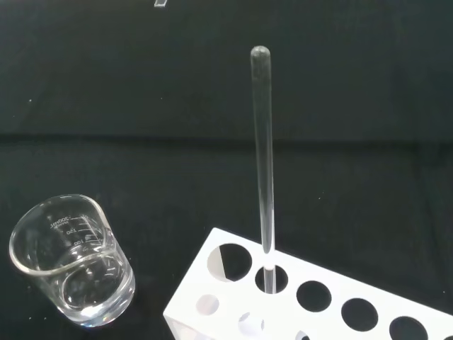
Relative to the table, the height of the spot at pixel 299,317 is 0.087 meters.
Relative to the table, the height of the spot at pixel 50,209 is 0.089 meters.
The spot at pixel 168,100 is 0.000 meters above the table.
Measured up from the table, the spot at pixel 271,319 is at 0.087 meters.
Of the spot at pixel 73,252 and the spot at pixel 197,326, the spot at pixel 197,326 is higher.
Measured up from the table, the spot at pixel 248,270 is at 0.080 meters.
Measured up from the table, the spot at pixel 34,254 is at 0.075 meters.
